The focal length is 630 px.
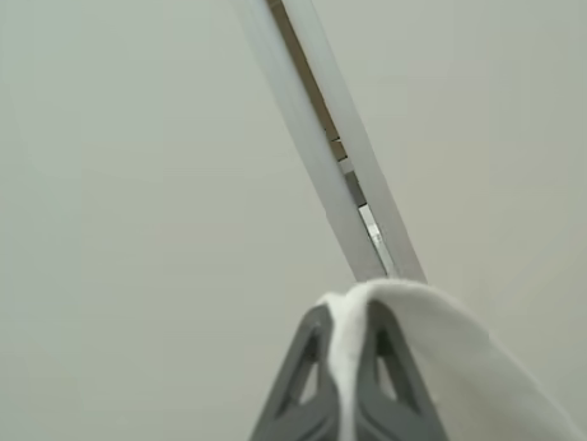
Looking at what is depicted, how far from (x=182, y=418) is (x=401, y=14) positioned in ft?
2.040

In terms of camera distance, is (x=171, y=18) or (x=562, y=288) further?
(x=171, y=18)

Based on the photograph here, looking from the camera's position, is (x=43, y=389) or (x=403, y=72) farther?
(x=43, y=389)

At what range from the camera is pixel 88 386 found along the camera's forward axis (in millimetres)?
956

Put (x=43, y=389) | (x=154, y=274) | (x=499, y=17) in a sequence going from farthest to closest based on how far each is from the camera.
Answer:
(x=43, y=389) > (x=154, y=274) > (x=499, y=17)

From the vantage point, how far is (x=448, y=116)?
27.68 inches

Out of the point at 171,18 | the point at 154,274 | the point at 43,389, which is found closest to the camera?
the point at 171,18

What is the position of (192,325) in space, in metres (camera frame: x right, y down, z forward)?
(-0.138, 0.146, 0.868)

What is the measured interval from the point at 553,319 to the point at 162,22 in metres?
0.584

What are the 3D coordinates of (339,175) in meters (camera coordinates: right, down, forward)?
(0.055, -0.054, 0.759)

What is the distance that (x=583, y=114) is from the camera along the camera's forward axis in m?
0.655

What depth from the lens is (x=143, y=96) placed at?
2.693 ft

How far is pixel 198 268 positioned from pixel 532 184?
43.5 cm

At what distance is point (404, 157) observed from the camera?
28.70 inches

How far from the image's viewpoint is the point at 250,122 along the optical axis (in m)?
0.781

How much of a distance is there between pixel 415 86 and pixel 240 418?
50.7 centimetres

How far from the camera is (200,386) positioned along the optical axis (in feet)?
2.907

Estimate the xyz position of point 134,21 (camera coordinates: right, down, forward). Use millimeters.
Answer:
(-194, -244, 802)

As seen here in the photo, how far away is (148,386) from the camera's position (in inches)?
36.15

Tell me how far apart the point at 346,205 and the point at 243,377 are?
0.939 ft

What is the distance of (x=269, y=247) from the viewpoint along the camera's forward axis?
0.806 metres

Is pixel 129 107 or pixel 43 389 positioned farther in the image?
pixel 43 389

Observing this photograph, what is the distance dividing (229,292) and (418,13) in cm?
41.4
